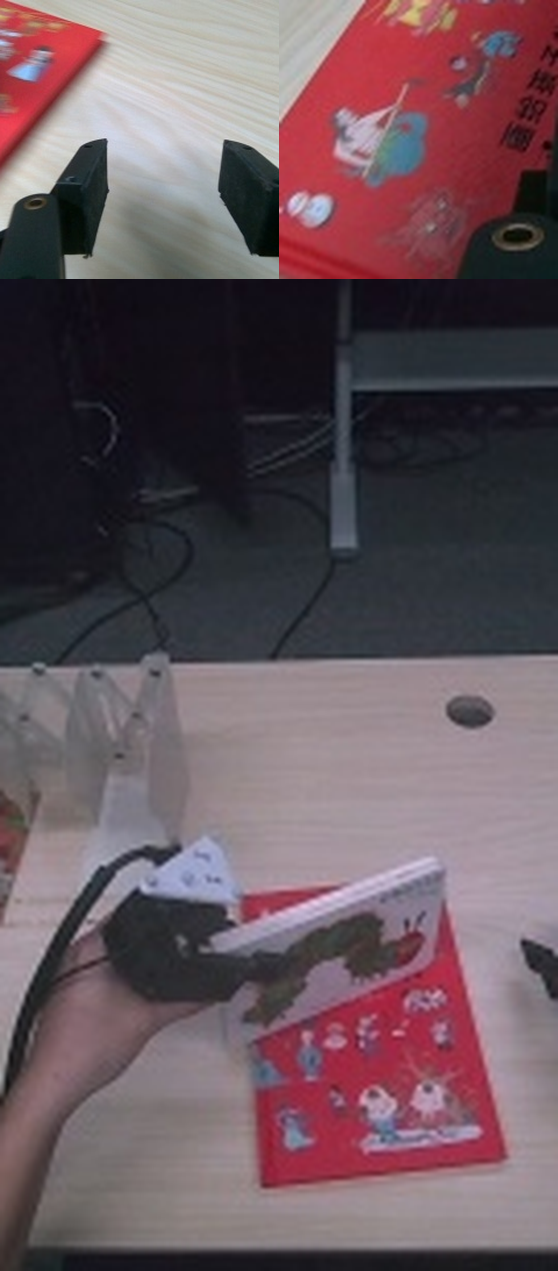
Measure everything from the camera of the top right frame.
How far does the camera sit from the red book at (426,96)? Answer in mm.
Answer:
roughly 217mm
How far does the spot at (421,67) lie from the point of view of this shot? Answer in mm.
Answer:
roughly 222mm
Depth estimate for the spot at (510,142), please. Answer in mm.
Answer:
roughly 203mm
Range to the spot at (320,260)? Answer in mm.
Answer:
roughly 199mm
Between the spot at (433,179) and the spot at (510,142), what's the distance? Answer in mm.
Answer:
roughly 27mm
